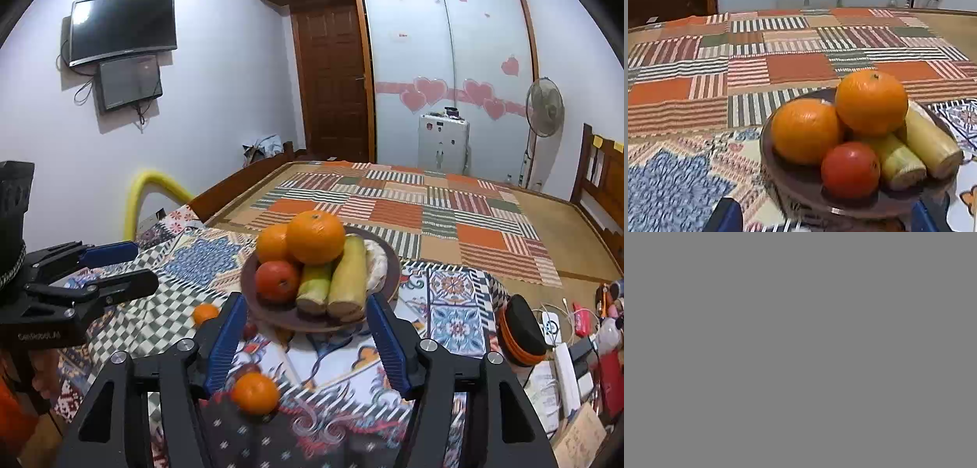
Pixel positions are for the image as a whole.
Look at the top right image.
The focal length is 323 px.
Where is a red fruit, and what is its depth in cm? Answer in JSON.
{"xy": [850, 170], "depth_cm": 24.6}
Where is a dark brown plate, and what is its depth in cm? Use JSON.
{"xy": [789, 190], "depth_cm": 25.6}
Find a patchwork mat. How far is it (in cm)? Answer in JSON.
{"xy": [786, 62], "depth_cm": 91.2}
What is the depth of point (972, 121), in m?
0.393
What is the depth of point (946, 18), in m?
1.433
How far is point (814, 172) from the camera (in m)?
0.292
